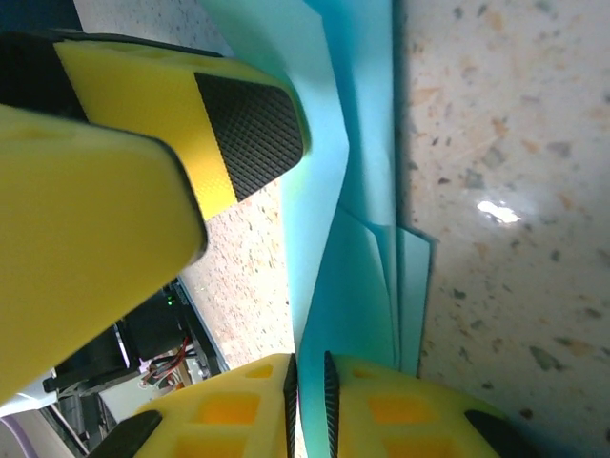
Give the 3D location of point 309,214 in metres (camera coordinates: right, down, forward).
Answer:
(0.001, -0.004, 0.087)

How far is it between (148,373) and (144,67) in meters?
0.428

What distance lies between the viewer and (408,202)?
0.212 feet

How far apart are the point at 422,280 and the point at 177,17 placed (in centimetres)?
13.5

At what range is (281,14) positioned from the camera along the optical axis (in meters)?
0.070

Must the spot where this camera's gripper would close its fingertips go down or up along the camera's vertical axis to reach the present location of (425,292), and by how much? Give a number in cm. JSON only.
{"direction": "up", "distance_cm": 2.4}

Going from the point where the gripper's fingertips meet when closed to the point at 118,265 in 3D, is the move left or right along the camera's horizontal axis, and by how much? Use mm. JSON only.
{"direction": "left", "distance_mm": 22}

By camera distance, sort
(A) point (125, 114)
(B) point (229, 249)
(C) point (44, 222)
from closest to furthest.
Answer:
(C) point (44, 222) < (A) point (125, 114) < (B) point (229, 249)

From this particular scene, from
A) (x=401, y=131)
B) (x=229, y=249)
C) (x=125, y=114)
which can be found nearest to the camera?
(x=401, y=131)

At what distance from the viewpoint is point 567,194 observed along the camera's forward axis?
0.042m

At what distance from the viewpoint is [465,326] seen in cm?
6.3

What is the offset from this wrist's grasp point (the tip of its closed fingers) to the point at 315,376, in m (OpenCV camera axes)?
(0.001, 0.003, 0.004)

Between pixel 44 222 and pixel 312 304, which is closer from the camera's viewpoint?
pixel 44 222

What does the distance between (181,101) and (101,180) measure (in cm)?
4.7

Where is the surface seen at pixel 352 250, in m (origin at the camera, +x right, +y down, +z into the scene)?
(0.010, 0.004, 0.078)

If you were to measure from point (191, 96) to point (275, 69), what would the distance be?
1.9cm

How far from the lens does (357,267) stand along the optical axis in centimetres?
7.9

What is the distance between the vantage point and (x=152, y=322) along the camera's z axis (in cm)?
41.9

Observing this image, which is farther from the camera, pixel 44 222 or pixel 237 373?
pixel 237 373

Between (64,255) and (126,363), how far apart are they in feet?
1.360

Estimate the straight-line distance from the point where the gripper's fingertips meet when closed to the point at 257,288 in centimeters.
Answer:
7.5

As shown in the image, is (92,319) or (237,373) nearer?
(92,319)

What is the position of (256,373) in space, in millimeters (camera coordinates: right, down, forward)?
(-10, 30, 78)

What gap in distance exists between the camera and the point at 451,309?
64mm

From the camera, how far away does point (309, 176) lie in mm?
81

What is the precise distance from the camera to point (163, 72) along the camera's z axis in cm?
7.7

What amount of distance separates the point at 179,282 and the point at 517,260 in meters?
0.440
